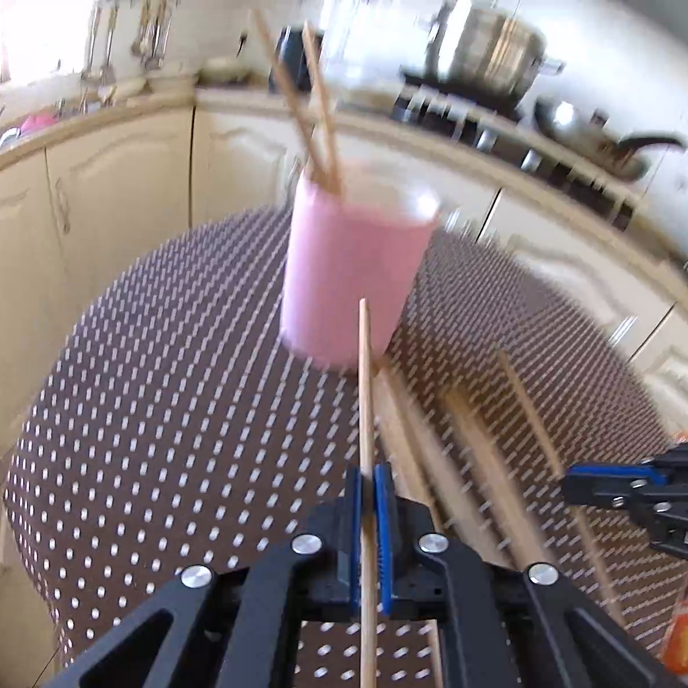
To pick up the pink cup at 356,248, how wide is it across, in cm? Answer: About 7 cm.
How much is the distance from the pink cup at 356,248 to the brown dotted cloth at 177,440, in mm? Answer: The distance is about 142 mm.
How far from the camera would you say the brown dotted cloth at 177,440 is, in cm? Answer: I'd estimate 18 cm.
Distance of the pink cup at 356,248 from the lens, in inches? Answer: Somewhere near 6 in.
